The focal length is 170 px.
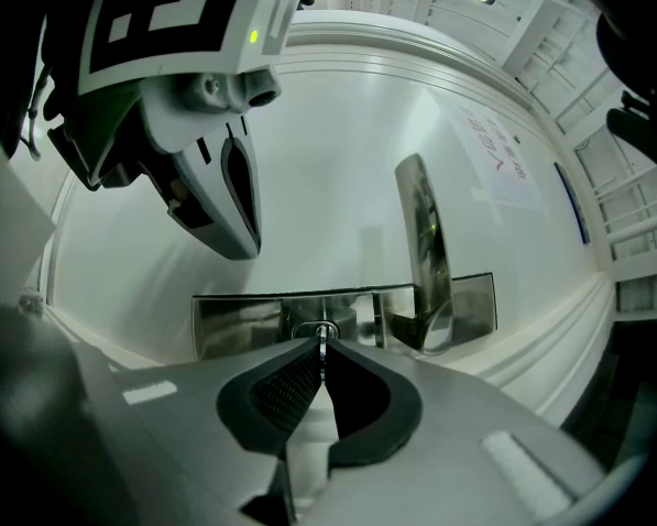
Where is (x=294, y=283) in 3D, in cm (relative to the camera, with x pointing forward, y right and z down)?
(15.0, -3.1, 1.9)

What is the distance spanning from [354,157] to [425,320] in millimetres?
183

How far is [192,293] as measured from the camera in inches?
5.77

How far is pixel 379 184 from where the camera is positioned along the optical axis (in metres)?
0.169

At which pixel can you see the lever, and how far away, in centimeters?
(424, 243), 9.3 centimeters

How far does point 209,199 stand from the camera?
0.209 ft

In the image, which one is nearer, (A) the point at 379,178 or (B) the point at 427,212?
(B) the point at 427,212

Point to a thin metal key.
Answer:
(325,351)

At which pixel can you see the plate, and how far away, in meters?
[236,320], 0.140 meters

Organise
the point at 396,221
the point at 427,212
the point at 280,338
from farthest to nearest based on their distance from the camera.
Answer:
the point at 396,221 → the point at 280,338 → the point at 427,212

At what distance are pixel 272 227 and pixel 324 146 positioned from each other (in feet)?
0.390

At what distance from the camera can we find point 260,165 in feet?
0.563

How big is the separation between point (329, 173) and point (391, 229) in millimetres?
92

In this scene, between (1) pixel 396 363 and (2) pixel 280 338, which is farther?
(2) pixel 280 338

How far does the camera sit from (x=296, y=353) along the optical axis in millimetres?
86

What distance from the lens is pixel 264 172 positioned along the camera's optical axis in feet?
0.559

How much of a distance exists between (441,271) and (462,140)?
11.09 inches

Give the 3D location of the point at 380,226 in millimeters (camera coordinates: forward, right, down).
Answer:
(161, 52, -37)

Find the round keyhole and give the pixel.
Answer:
(310, 332)

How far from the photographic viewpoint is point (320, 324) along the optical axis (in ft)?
0.437

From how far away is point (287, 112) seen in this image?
19.0 cm
